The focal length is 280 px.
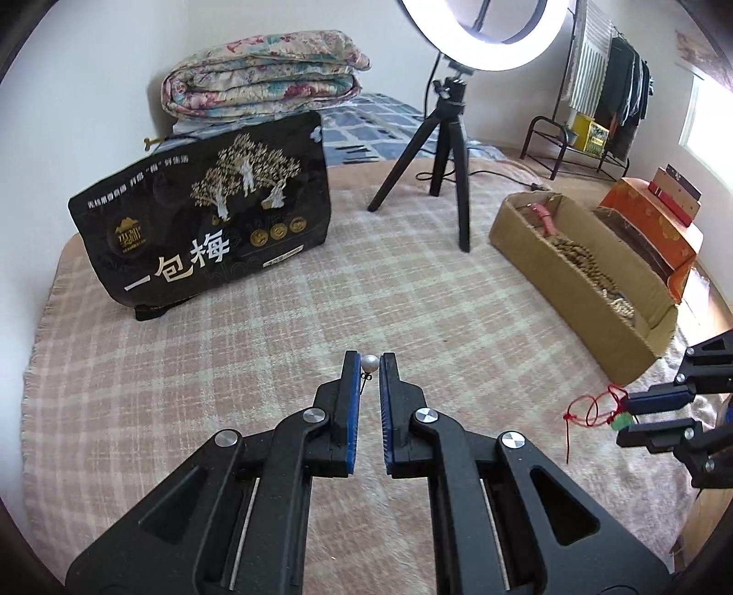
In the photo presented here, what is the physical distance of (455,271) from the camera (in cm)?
29.3

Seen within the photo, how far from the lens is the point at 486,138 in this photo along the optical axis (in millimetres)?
1737

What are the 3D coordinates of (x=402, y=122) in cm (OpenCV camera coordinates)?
(11.4, -53.4, 79.3)

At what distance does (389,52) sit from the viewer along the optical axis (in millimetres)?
1141

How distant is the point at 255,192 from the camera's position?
223mm

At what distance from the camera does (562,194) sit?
34.4 centimetres

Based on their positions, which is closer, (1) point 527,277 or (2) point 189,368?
(2) point 189,368

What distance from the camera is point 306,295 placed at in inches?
10.07

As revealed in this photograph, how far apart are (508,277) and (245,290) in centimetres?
28.0

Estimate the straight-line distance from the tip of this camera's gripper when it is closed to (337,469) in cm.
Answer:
6.8

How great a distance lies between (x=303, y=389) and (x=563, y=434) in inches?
8.55

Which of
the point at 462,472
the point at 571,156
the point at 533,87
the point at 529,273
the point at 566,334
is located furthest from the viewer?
the point at 571,156

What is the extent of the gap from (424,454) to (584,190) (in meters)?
2.23

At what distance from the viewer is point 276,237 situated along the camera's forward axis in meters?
0.26

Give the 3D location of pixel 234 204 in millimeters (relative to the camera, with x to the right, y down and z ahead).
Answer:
(-114, -73, 217)

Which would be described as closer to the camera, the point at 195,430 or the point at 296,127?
the point at 195,430

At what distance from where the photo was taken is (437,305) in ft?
0.85

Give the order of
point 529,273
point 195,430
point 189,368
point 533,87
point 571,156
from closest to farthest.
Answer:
1. point 195,430
2. point 189,368
3. point 529,273
4. point 533,87
5. point 571,156

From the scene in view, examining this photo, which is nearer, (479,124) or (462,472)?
(462,472)

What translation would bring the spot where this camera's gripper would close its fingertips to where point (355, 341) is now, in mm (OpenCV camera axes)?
(-9, 8, 96)

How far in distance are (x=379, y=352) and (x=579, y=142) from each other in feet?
7.59

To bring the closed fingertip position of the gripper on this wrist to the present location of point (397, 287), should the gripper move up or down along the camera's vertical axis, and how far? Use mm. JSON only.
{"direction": "up", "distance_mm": 36}

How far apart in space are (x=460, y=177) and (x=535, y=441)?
10.87 inches

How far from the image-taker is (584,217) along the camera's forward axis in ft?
1.06

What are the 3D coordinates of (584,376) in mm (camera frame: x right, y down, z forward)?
(212, 86, 206)

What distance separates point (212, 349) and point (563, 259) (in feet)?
1.09

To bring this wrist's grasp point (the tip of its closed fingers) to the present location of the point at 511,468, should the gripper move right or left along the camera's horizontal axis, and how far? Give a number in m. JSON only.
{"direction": "right", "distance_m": 0.036}
